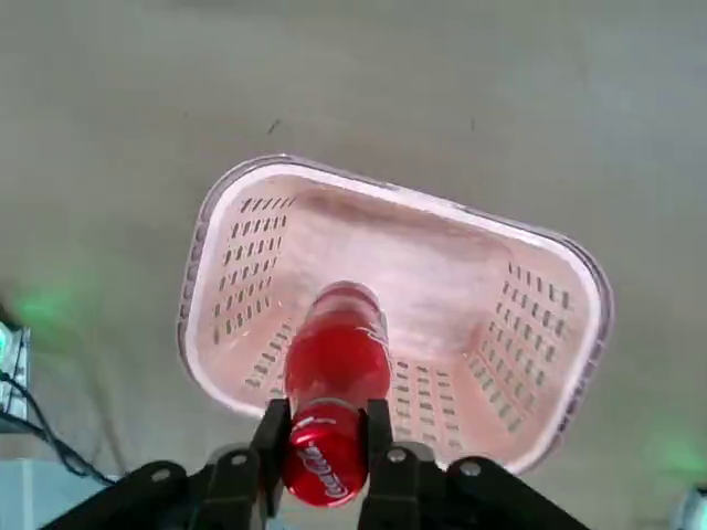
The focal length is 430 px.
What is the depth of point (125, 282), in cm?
51.6
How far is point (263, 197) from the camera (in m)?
0.35
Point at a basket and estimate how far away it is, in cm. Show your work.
Pixel: (211, 248)
Endpoints: (187, 263), (590, 374)
Size in pixels = sqrt((590 - 187)**2 + (374 - 263)**2) = 418 px
Actual size ~ 30.4 cm
Depth = focal length * actual size / size in pixels = 430 * 30.4 / 418 = 31.3 cm
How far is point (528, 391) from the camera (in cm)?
36.3
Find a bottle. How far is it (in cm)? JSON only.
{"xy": [335, 377], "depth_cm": 16.6}
